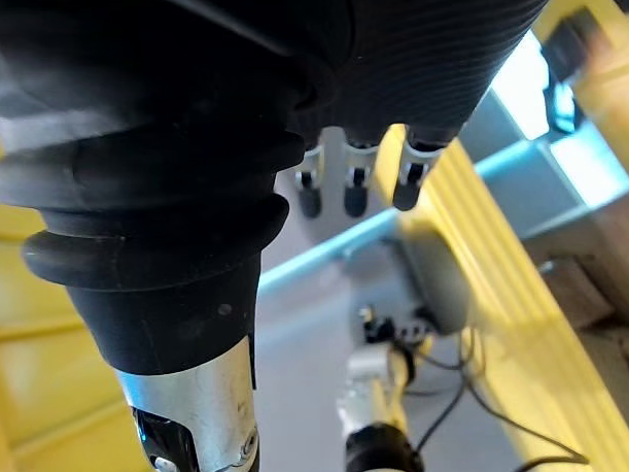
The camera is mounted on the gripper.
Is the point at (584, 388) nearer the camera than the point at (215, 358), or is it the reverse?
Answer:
The point at (215, 358)
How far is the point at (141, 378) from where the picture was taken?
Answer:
About 0.082m
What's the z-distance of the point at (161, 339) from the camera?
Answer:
About 0.076m
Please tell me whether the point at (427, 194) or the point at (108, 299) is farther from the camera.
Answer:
The point at (427, 194)
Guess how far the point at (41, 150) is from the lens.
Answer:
About 0.053m
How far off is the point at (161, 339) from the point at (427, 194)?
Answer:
About 0.447m
